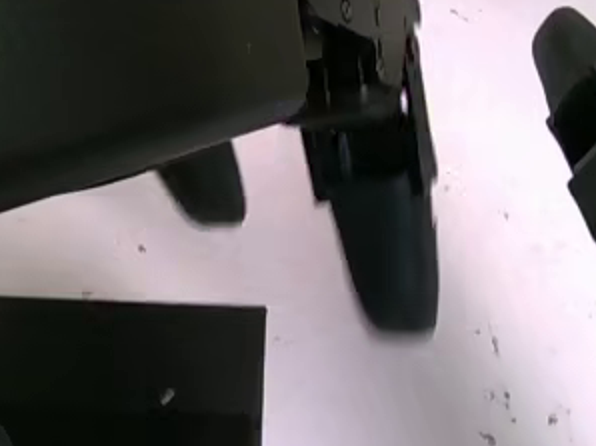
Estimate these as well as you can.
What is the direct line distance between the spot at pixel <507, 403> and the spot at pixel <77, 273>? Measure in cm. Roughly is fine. approximately 15 cm
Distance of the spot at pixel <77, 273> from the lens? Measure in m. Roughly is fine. approximately 0.23 m
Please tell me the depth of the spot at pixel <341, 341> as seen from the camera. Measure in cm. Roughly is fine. approximately 26 cm
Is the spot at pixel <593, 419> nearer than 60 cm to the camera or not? yes
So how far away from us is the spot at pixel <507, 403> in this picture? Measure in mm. approximately 270 mm
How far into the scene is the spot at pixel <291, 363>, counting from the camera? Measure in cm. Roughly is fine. approximately 24 cm
